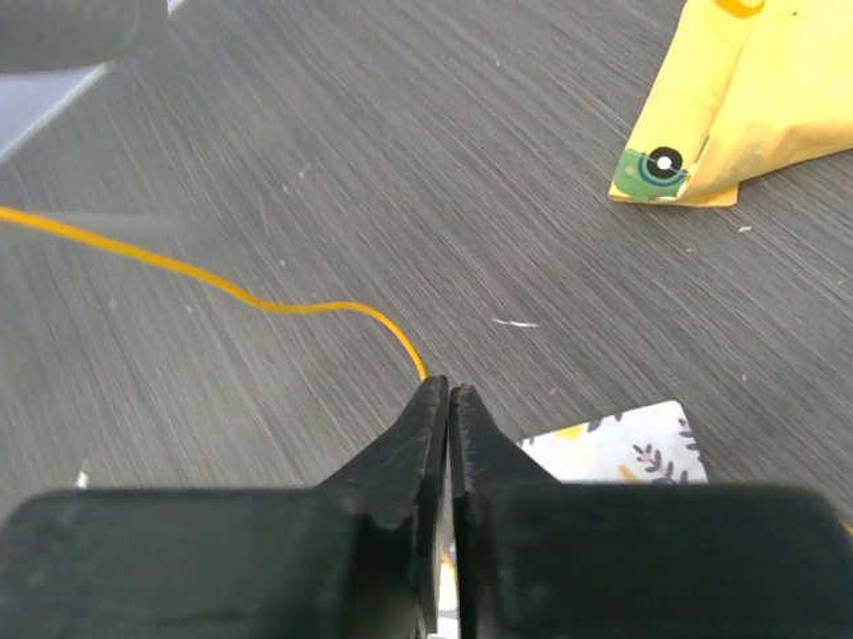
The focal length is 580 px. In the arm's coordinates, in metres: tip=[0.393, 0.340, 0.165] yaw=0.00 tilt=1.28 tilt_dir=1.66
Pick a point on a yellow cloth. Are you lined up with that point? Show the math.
Yellow cloth: pixel (800, 80)
Spot straight below the gripper: (535, 475)
Error right in the image ~ 0.146 m
Error up in the image ~ 0.178 m
Image right, in the arm's axes = (cos(yaw), sin(yaw)) = (cos(0.00), sin(0.00)) = (1.000, 0.000)
Image up, in the arm's axes = (-sin(yaw), cos(yaw)) = (0.000, 1.000)
Move = error right * image right + error up * image up = 0.146 * (1.000, 0.000) + 0.178 * (0.000, 1.000) = (0.146, 0.178) m
Target = tip + move = (0.393, 0.340) + (0.146, 0.178) = (0.539, 0.518) m
Length of the move = sqrt(0.146**2 + 0.178**2) = 0.230 m
Lined up (within 0.02 m)? 0.230 >= 0.02, so no
